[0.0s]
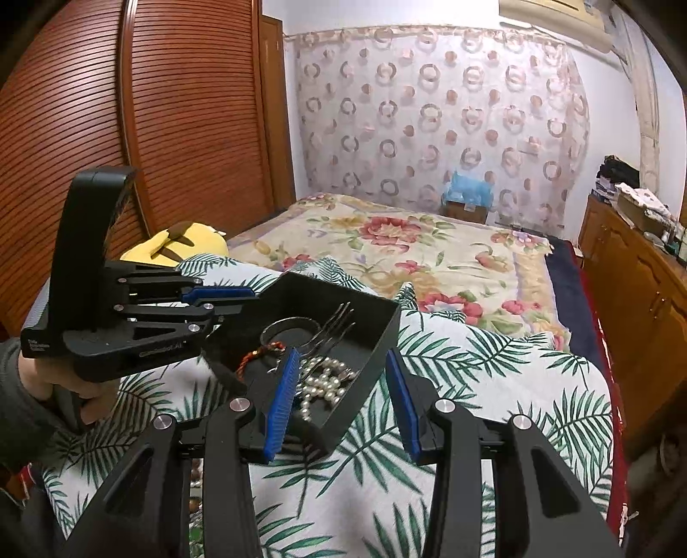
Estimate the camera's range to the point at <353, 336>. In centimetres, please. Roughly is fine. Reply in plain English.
26 cm or so.

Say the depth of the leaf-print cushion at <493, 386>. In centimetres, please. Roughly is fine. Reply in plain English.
Maybe 20 cm.

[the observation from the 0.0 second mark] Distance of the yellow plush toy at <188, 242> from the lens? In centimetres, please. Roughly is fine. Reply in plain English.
It's about 67 cm away.

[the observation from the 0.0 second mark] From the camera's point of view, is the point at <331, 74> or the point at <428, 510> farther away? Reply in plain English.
Farther: the point at <331, 74>

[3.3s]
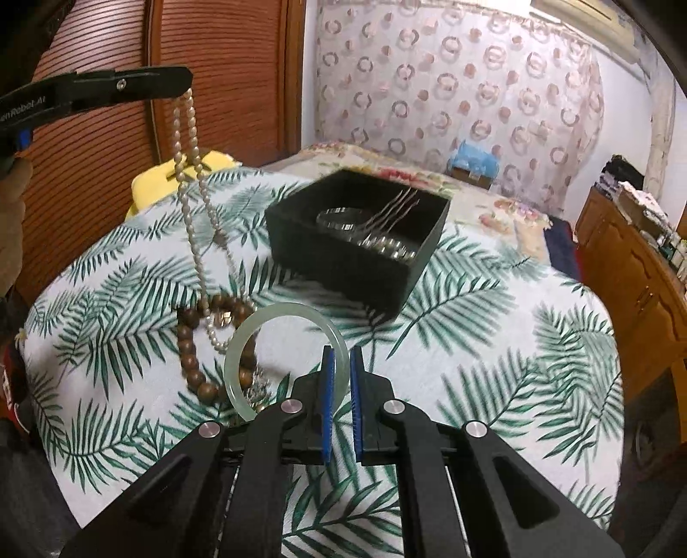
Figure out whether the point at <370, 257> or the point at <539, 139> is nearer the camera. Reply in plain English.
The point at <370, 257>.

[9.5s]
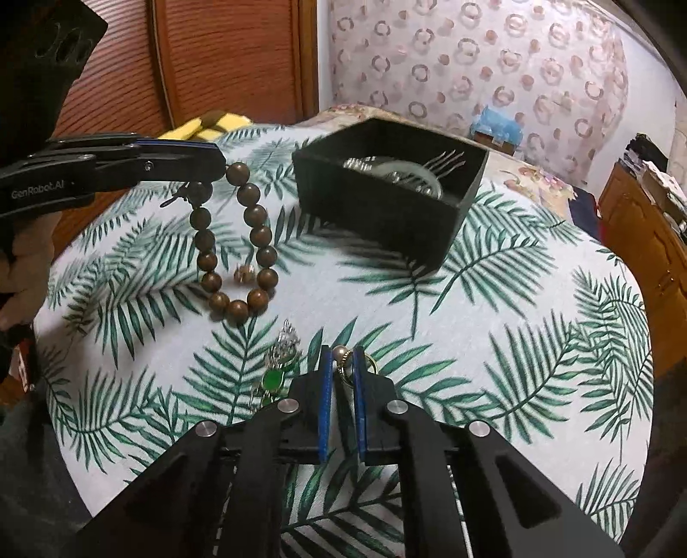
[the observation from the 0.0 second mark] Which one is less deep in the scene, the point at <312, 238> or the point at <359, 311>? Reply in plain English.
The point at <359, 311> is in front.

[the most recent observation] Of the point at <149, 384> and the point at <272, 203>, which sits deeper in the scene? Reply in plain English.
the point at <272, 203>

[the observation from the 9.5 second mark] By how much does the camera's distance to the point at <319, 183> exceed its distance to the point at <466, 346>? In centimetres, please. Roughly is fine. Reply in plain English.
Something like 4 cm.

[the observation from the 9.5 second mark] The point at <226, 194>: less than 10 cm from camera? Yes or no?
no

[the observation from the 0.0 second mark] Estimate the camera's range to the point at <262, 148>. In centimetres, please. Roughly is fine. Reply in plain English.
The camera is 117 cm from the point at <262, 148>.

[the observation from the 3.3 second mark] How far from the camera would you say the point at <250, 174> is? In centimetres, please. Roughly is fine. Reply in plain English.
Somewhere near 40 cm.

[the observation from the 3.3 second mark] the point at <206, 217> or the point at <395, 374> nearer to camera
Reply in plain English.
The point at <395, 374> is closer.

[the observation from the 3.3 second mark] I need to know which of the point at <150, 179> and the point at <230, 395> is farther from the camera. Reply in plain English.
That would be the point at <150, 179>.

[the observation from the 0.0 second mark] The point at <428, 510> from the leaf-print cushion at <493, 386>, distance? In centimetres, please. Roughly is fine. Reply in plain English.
roughly 13 cm

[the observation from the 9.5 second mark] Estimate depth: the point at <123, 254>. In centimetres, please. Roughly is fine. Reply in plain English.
The depth is 20 cm.

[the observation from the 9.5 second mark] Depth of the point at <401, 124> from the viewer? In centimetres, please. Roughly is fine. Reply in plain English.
Somewhere near 22 cm.

